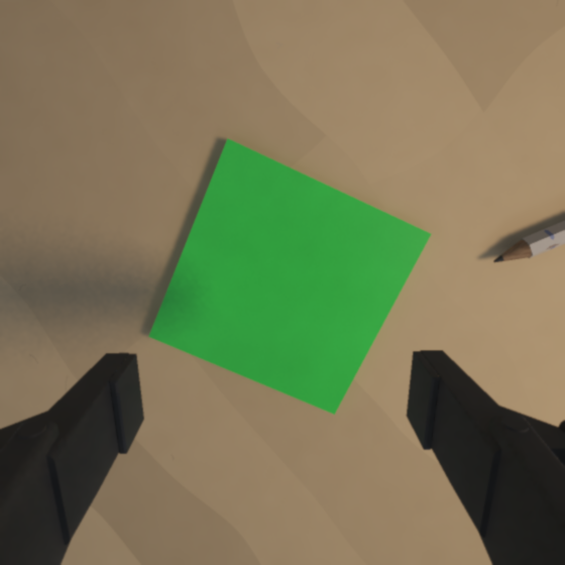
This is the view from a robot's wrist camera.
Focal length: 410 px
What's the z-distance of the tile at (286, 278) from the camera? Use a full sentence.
The tile at (286, 278) sits 18.8 cm from the camera.
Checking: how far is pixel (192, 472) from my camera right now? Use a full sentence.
Measured from the camera, pixel (192, 472) is 21.7 cm away.
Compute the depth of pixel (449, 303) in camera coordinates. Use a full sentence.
In camera coordinates, pixel (449, 303) has a depth of 19.4 cm.
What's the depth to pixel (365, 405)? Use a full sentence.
The camera is separated from pixel (365, 405) by 20.7 cm.
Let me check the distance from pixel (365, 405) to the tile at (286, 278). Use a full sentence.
The Euclidean distance from pixel (365, 405) to the tile at (286, 278) measures 7.8 cm.
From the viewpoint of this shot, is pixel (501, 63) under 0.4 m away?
Yes.
